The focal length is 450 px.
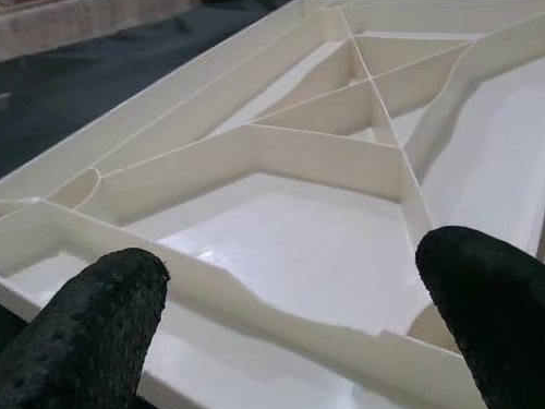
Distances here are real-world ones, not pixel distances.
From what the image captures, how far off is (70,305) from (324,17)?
1.325 feet

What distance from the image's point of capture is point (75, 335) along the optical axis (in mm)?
66

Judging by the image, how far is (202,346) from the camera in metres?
0.16

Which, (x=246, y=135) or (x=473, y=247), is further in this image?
(x=246, y=135)

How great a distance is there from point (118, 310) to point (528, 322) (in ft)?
0.22

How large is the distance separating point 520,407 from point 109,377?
0.214 feet

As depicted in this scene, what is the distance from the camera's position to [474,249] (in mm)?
86

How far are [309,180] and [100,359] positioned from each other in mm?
184

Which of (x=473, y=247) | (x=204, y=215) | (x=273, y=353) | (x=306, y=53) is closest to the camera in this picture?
(x=473, y=247)

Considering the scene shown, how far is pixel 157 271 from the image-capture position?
9.8cm

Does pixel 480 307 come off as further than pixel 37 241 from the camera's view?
No

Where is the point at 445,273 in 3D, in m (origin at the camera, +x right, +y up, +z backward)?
(0.036, -0.014, -0.092)

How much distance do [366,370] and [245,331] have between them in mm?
48

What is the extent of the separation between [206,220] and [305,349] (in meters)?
0.09

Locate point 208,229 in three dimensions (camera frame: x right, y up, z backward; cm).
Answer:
(-3.2, -1.3, -22.1)

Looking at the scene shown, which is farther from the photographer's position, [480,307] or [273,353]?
[273,353]

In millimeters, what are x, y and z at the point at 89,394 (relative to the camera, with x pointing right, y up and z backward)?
(-27, -28, -64)

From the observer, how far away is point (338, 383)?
0.475ft

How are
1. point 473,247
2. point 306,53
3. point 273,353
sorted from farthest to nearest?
point 306,53 > point 273,353 > point 473,247

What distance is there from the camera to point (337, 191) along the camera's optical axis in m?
0.23

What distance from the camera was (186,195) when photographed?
24.5 centimetres

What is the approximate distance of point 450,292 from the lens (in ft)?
0.29

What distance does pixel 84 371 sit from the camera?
0.209 ft
